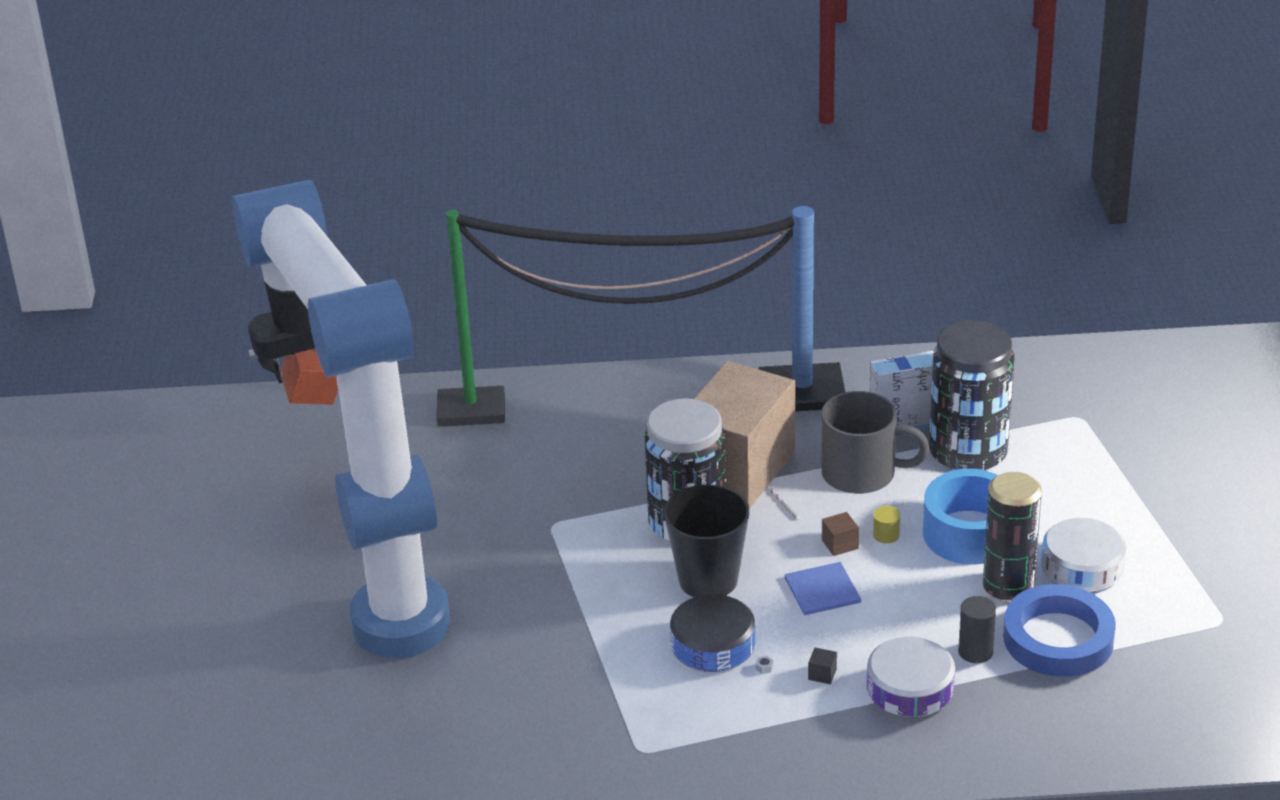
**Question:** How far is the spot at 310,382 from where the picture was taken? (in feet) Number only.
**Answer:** 9

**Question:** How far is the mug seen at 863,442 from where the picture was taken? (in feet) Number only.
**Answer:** 9

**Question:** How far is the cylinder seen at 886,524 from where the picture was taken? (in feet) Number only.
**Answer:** 9

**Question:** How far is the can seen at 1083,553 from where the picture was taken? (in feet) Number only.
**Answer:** 8

